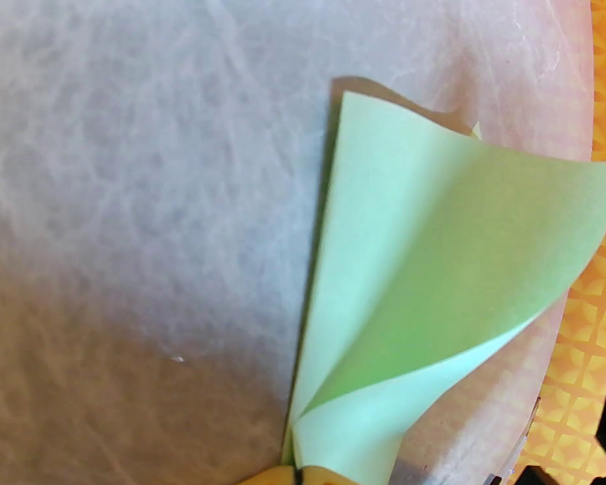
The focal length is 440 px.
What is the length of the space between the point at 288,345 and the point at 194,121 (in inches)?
1.76

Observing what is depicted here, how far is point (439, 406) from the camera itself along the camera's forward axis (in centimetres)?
16.1

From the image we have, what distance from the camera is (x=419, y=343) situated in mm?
95

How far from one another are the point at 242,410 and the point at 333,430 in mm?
33

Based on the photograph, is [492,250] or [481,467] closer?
[492,250]

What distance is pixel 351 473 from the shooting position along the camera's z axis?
111 mm

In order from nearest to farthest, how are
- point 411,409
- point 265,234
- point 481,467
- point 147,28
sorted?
1. point 147,28
2. point 265,234
3. point 411,409
4. point 481,467

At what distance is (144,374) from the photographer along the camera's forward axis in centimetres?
5.8

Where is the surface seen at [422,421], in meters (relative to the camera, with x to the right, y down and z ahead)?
(0.046, 0.067, 0.151)

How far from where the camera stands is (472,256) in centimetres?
10.0

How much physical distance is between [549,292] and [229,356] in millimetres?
79

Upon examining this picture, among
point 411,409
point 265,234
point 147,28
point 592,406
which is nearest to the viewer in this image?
point 147,28

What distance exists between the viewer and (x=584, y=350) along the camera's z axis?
1.795ft

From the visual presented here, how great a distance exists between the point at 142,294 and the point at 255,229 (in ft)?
0.07

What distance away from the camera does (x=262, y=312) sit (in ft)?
0.24

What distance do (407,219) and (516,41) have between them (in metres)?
0.12

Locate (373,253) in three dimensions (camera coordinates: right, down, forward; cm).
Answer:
(1.5, 0.2, 9.1)

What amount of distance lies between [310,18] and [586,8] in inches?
20.63

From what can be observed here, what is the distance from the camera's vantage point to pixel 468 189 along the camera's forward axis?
0.10 metres

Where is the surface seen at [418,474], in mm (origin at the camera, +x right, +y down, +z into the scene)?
(53, 103, 170)

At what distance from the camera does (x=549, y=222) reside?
101 millimetres

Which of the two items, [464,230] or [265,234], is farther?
[464,230]

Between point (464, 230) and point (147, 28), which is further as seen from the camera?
point (464, 230)
